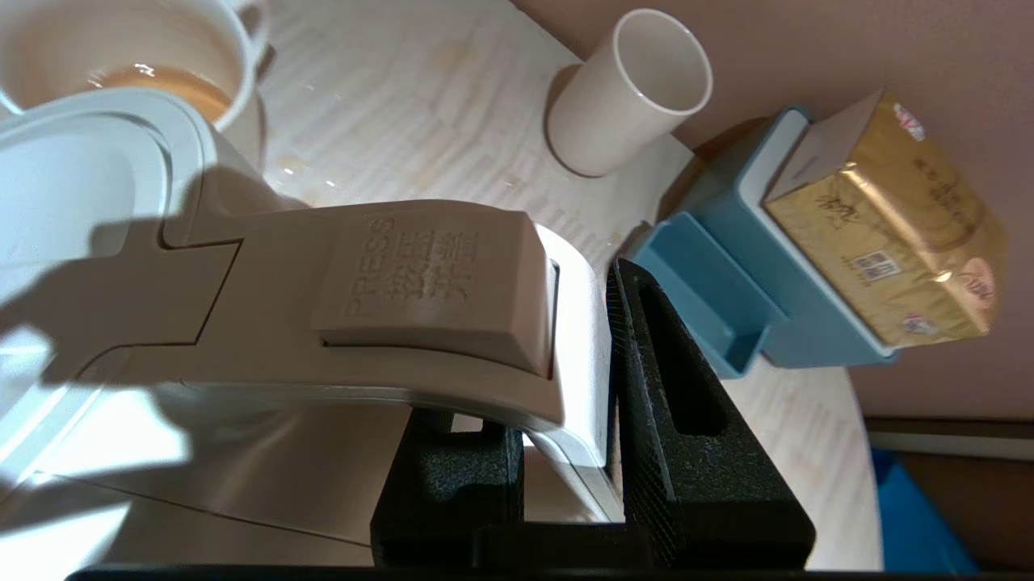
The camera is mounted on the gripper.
Prompt: how big is the plain beige cup lengthwise
A: 12 cm
B: 21 cm
Response: A

Prompt: Which has the larger distance to the camera, the gold packet or the blue holder?
A: the blue holder
B: the gold packet
Response: A

Prompt: Estimate how far from the lens the plain beige cup is.
A: 140 cm
B: 30 cm
C: 84 cm
D: 50 cm
Response: B

